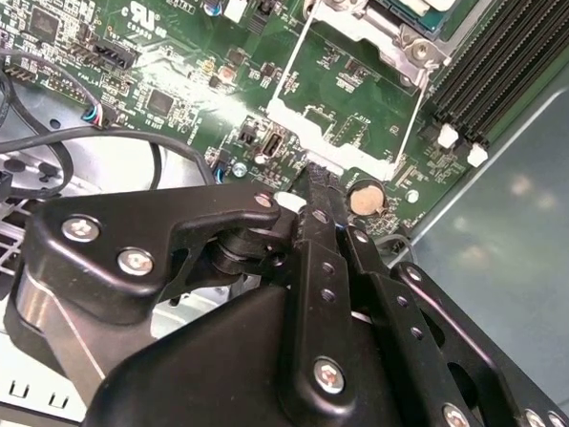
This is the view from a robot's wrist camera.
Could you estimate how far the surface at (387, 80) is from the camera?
18.5 cm.
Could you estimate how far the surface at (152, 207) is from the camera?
8.6 cm.
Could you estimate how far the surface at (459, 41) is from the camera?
17.3 cm.
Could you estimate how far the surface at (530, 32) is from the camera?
17.1 cm.
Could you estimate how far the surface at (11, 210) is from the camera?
20.1 cm.
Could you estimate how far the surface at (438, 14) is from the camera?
16.2 cm.
